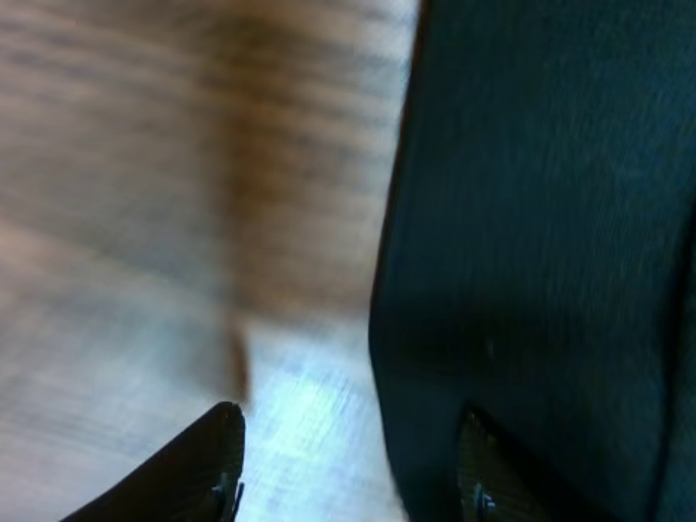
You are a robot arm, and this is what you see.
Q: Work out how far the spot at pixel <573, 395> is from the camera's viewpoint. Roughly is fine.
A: 11 centimetres.
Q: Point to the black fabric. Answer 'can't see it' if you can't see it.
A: <572, 218>
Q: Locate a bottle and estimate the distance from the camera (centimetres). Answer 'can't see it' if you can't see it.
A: can't see it
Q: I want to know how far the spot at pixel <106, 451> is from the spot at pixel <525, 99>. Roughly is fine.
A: 12 centimetres.
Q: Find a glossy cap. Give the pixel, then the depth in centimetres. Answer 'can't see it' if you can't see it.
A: can't see it
